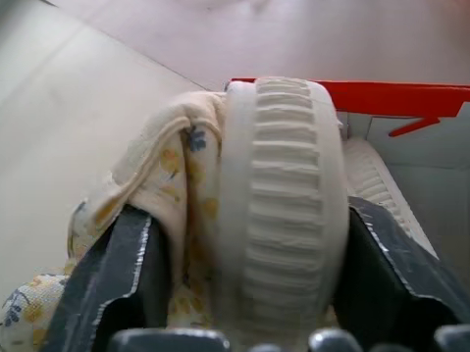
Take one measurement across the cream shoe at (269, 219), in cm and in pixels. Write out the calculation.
True span ≈ 2.5 cm
Endpoints: (217, 214), (348, 227)
Span in pixels = √((348 − 217)² + (227 − 214)²) = 132 px
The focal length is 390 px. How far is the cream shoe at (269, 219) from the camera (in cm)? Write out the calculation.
Distance = focal length × true span / span in pixels = 390 × 2.5 / 132 = 7.4 cm
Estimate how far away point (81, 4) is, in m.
0.378
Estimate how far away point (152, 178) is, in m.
0.078
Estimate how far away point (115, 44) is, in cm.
34.4
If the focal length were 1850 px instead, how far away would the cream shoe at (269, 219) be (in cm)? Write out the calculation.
Distance = focal length × true span / span in pixels = 1850 × 2.5 / 132 = 35.0 cm
